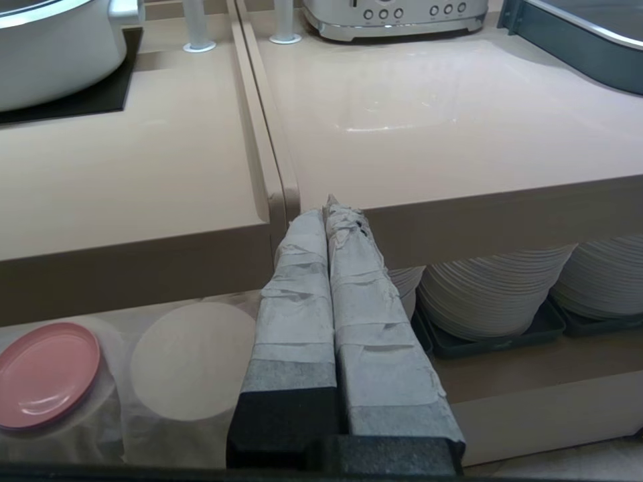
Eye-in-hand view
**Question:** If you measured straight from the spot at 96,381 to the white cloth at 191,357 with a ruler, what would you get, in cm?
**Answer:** 15.7 centimeters

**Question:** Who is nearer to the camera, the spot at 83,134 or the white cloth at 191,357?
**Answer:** the spot at 83,134

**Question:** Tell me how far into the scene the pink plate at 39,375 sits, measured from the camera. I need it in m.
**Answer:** 0.681 meters

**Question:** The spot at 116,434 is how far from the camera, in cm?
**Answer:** 65.2 centimeters

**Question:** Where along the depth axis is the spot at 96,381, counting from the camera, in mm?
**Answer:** 680 millimeters

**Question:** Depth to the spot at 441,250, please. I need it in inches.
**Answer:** 17.8 inches

